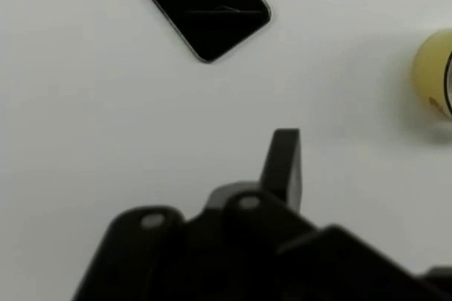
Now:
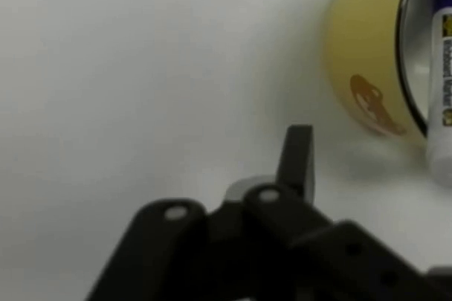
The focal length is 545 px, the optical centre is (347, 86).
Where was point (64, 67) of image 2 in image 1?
[301, 103]
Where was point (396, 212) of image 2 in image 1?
out of view
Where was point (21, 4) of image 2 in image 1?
[283, 78]
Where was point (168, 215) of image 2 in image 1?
on the gripper
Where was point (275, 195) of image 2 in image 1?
on the gripper
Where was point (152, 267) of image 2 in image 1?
on the gripper
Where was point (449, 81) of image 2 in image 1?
out of view
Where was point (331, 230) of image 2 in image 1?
on the gripper
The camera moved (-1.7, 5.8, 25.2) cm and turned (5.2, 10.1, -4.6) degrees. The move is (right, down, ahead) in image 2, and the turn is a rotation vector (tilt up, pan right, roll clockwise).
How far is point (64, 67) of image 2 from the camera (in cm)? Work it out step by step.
In image 1: (301, 103)
Lens distortion: small
Without the rotation = (301, 103) rotated by (-5.2, -10.1, 4.6) degrees = (198, 146)
Parallax in x = 198 − 64 = 134 px
Pixels from centre = 198 − 347 = -149 px
Depth = (focal length × move right − pixels from centre × move ahead) ÷ parallax = (545 × (-1.7) − (-149) × 25.2) ÷ 134 = (-926.5 − (-3754.8)) ÷ 134 = 2828.3 ÷ 134 = 21.1 cm
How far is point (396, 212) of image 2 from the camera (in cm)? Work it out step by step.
In image 1: out of view, so can't triangulate
Estimated depth ≈ 27.0 cm
